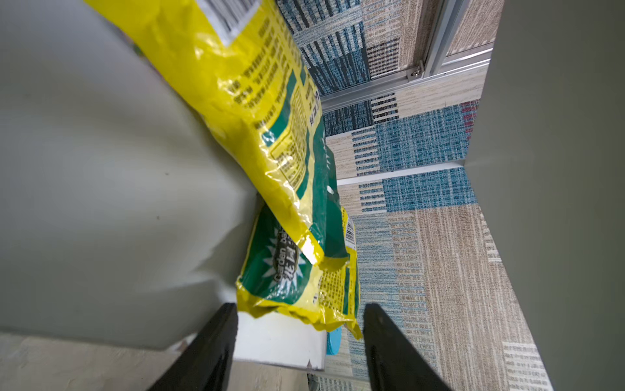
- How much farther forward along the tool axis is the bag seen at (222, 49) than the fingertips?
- 17 millimetres.
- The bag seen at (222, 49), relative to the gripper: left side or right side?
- Left.
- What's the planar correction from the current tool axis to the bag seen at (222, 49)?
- Left 25 millimetres, then up 94 millimetres.
